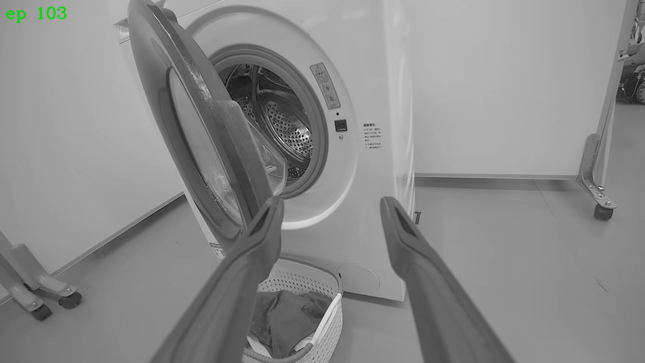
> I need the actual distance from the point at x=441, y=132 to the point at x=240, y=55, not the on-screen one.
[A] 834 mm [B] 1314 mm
[A]
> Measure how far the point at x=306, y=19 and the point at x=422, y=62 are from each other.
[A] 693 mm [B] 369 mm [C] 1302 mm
[A]
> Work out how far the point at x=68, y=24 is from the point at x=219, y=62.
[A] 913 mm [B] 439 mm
[A]
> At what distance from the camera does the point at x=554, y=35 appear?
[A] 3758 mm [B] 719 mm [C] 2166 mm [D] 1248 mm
[B]
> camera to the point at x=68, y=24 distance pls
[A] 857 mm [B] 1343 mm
[A]
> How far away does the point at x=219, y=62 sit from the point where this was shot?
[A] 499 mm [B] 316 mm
[A]
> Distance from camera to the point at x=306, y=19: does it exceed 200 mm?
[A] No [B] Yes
[B]
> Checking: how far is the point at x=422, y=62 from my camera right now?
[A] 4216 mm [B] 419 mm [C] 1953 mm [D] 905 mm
[D]
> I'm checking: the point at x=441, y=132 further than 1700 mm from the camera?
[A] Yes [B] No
[B]
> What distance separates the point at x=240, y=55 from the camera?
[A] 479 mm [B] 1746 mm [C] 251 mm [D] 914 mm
[A]
